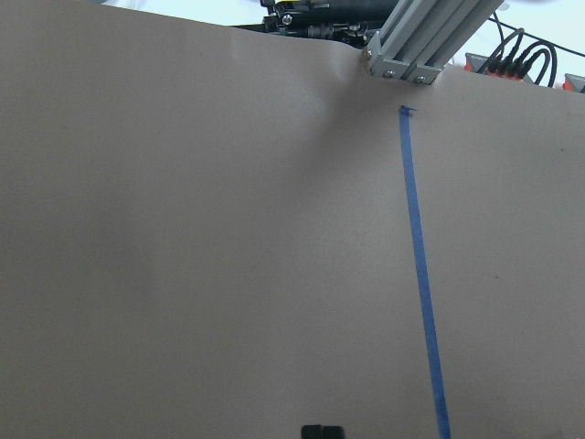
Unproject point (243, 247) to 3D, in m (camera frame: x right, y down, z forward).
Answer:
(-0.036, 0.019, 0.311)

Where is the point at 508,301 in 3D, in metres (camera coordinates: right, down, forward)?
(0.183, 0.067, 0.361)

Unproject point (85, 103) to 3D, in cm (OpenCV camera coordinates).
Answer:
(-15.2, -8.7, 31.2)

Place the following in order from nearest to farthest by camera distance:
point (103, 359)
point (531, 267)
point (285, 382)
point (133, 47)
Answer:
1. point (103, 359)
2. point (285, 382)
3. point (133, 47)
4. point (531, 267)

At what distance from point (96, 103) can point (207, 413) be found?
23.3 cm

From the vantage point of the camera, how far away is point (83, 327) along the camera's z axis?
0.267 meters

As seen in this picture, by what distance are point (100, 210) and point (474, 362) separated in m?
0.302

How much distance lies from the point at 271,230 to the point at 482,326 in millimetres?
189

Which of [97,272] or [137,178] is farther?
[137,178]

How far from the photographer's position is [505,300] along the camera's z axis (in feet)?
1.182

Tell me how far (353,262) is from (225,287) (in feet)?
0.333

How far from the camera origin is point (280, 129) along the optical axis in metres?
0.352

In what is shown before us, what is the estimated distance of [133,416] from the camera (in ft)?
0.851

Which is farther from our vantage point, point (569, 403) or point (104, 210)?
point (569, 403)

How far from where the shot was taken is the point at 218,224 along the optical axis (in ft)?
1.023

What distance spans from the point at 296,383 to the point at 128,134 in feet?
0.707

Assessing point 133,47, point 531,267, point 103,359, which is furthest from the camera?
point 531,267

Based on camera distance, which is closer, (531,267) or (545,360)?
(545,360)

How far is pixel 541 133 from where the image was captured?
0.438 meters

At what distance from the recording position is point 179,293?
288mm

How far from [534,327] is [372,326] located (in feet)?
0.496

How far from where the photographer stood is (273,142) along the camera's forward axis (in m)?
0.346

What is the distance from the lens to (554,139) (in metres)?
0.440
